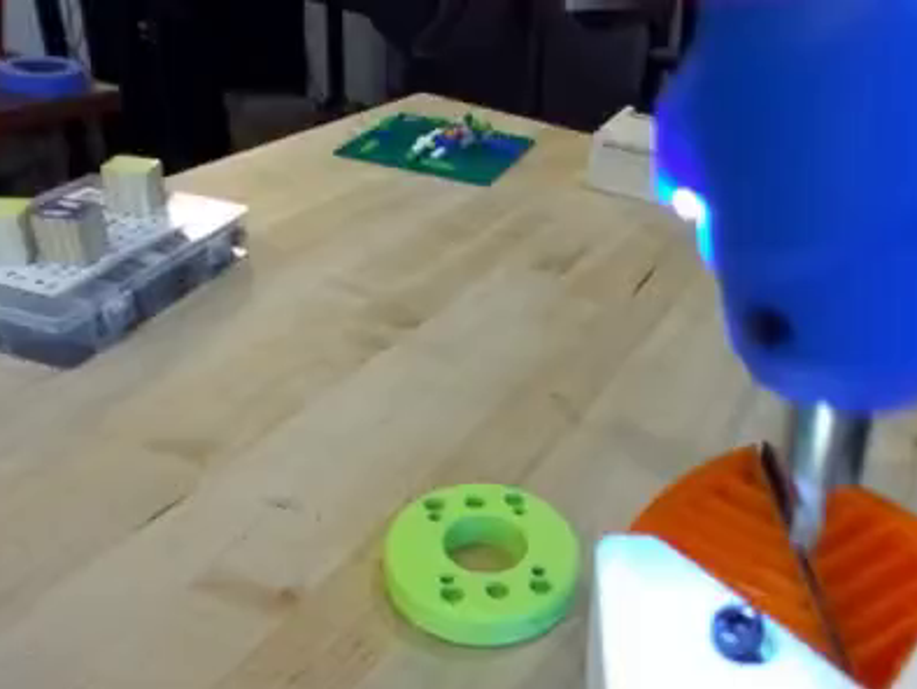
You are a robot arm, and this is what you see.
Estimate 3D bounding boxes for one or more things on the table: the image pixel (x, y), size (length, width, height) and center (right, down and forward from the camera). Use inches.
- lime green ring: [520, 604], [3.2, 3.2, 0.9], [0.4, 3.9, 14.7] in

